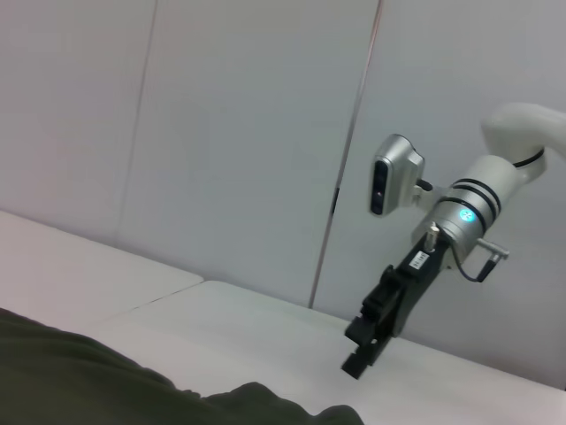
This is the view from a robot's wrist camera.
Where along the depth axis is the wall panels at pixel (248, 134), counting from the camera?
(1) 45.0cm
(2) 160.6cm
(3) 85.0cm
(3)
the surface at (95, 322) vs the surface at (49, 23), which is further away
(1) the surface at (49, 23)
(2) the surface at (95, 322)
(1)
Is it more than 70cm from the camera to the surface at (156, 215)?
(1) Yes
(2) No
(1)
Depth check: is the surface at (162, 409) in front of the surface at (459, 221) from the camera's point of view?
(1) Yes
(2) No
(1)
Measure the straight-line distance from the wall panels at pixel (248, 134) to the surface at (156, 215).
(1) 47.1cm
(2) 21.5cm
(2)
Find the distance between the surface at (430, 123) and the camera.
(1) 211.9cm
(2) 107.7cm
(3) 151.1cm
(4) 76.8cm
(4)
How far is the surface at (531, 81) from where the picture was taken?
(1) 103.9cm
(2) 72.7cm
(2)
